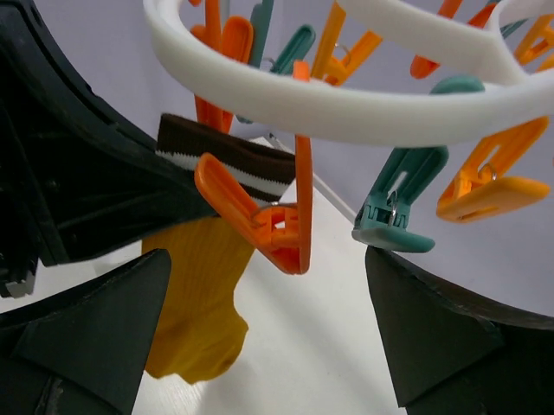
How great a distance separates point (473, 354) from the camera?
68mm

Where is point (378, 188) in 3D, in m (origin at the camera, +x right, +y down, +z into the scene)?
(0.031, -0.006, 0.106)

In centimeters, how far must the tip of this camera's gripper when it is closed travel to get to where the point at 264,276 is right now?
37.6

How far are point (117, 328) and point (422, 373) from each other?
0.291 feet

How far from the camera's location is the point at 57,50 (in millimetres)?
136

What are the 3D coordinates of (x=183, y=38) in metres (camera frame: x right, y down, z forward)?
(-0.023, -0.041, 0.080)

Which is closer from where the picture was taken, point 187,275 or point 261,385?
point 187,275

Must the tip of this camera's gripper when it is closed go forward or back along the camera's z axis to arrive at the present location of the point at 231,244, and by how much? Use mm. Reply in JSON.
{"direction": "forward", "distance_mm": 62}

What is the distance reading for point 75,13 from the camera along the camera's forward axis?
1.462 ft

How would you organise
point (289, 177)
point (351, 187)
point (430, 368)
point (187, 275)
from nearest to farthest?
point (430, 368) < point (289, 177) < point (187, 275) < point (351, 187)

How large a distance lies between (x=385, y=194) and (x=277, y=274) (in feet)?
1.405

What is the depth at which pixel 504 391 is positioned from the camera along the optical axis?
6.2 cm

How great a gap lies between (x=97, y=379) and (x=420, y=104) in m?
0.105

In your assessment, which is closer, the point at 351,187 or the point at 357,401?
the point at 357,401

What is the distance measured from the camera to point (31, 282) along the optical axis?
0.134 m

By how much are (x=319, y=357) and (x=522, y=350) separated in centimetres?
42.3

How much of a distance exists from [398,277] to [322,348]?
0.378 m

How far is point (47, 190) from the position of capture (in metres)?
0.127

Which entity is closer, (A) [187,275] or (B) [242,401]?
(A) [187,275]

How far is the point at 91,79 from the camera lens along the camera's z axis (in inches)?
19.99

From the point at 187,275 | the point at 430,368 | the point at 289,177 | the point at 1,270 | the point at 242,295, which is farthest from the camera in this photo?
the point at 242,295

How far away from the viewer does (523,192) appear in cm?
9.9

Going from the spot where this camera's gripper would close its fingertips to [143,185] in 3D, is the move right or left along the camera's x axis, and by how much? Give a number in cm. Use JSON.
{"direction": "left", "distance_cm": 5.6}

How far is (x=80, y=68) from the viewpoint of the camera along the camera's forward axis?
1.605 feet

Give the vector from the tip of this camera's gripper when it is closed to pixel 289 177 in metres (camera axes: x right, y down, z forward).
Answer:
(0.010, -0.035, 0.021)

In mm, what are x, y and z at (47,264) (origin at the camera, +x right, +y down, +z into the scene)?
(-98, 23, 143)

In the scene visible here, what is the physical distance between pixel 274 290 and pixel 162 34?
44.8 centimetres
